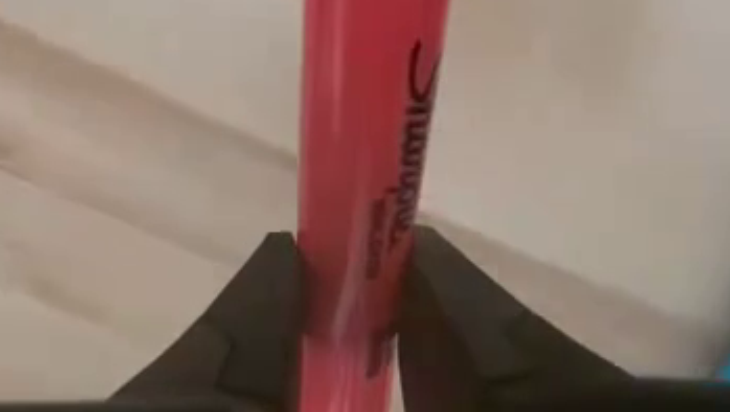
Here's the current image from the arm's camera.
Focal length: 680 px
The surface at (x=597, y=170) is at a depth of 19.3 cm.
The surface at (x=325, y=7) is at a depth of 7.6 cm.
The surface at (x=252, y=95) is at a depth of 19.2 cm.
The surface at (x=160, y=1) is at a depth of 18.1 cm.
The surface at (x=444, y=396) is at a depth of 7.7 cm.
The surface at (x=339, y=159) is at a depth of 8.5 cm.
